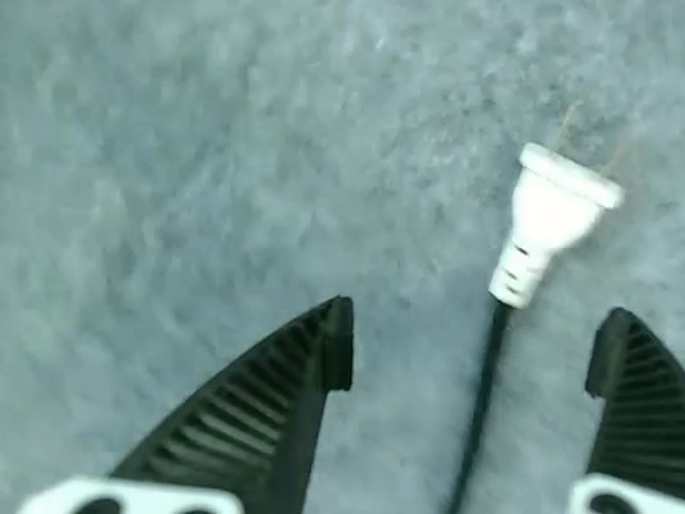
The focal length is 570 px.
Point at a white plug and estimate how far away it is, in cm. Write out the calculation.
Pixel: (562, 197)
Edge pixels: (510, 306), (577, 164)
Span in pixels = √((577 - 510)² + (306 - 164)²) = 157 px
Actual span ≈ 4.1 cm
Depth = focal length · actual span / span in pixels = 570 · 4.1 / 157 = 14.9 cm
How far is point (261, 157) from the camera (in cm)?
16.4
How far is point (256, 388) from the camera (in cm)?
9.5
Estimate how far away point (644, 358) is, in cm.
10.4
